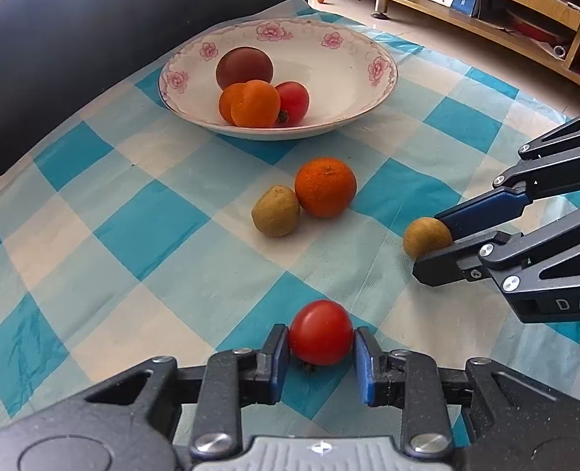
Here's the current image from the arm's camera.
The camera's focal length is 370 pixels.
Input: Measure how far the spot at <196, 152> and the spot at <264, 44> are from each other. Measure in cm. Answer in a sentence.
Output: Going straight from the spot at <196, 152> to the spot at <264, 44> covers 14.2 centimetres.
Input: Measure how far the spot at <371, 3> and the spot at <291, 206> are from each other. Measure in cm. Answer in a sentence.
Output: Going straight from the spot at <371, 3> to the spot at <291, 206> covers 149.0 centimetres.
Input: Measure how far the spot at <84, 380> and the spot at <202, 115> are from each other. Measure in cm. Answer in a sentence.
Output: Going straight from the spot at <84, 380> to the spot at <202, 115> covers 18.5 centimetres.
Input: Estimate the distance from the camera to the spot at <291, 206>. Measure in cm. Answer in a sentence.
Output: The distance from the camera to the spot at <291, 206> is 19.5 centimetres.
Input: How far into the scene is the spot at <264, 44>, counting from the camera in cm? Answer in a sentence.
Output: Relative to the camera, the spot at <264, 44> sits at a depth of 31.0 centimetres.
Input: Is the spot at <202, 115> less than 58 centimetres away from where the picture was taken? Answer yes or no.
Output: Yes.
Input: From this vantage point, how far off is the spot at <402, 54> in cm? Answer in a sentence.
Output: The spot at <402, 54> has a depth from the camera of 33.2 centimetres.
